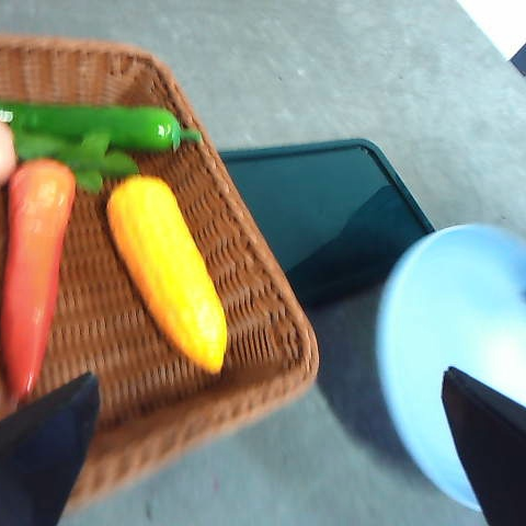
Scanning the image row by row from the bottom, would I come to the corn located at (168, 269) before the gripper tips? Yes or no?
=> no
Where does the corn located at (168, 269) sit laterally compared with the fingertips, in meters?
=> 0.067 left
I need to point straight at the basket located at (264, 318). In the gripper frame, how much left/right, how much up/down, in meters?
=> 0.006 left, 0.083 down
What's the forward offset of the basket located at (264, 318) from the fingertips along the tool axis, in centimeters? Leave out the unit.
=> 19.9
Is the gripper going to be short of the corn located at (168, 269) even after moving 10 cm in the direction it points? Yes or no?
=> yes
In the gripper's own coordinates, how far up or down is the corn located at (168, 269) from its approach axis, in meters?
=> 0.042 down
